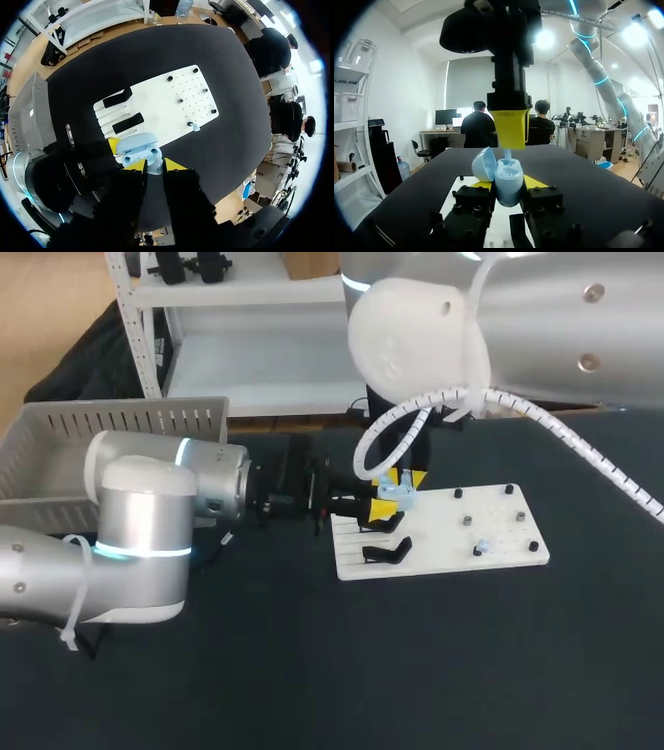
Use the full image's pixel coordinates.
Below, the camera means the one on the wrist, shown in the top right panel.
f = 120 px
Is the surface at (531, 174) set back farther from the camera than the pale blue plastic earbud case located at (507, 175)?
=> yes
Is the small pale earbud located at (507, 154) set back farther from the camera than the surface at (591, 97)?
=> no
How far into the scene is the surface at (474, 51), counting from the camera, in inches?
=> Roughly 4.8 in.
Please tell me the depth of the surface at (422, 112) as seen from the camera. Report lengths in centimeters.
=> Estimated at 214.7 cm.
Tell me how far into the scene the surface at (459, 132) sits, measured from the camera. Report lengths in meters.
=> Somewhere near 1.952 m.
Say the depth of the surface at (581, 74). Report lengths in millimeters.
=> Approximately 2498 mm.
